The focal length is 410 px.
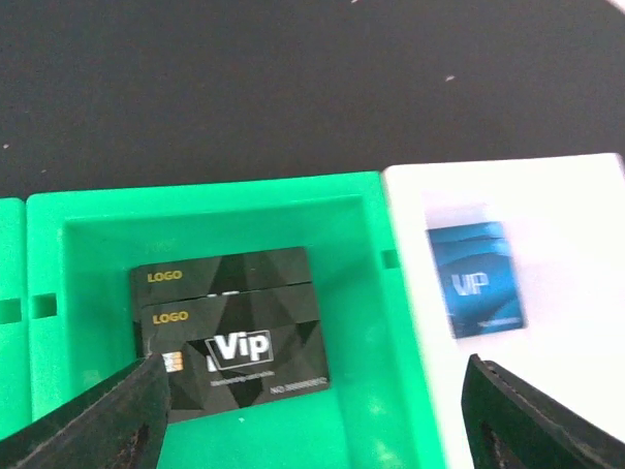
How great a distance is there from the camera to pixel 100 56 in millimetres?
232

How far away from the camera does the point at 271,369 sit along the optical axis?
19.5 centimetres

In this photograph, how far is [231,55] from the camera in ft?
0.828

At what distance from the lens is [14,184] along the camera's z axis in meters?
0.199

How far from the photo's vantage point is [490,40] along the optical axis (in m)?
0.309

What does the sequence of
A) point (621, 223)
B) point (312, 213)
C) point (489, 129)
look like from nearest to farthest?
1. point (312, 213)
2. point (621, 223)
3. point (489, 129)

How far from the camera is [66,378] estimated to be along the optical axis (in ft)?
0.372

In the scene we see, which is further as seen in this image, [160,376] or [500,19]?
[500,19]

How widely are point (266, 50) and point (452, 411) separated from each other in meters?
0.230

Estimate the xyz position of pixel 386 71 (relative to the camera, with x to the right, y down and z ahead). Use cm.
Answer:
(5.1, -11.1, 27.7)

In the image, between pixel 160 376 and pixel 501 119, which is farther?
pixel 501 119

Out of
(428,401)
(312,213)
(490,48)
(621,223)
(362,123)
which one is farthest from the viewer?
(490,48)

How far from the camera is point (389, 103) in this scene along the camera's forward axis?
26.9 cm

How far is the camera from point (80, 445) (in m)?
0.061

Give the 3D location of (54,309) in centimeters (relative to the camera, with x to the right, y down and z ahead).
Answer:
(-7.6, 2.2, 11.8)

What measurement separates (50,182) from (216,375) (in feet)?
0.421

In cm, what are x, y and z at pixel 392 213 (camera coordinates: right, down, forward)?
(3.0, -0.8, 15.2)

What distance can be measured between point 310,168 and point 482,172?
0.336 ft

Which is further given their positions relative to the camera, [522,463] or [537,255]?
[537,255]

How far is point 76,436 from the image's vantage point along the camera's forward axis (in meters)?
0.060

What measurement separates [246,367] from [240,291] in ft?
0.120

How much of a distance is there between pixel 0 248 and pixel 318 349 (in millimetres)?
138

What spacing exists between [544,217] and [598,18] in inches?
9.96
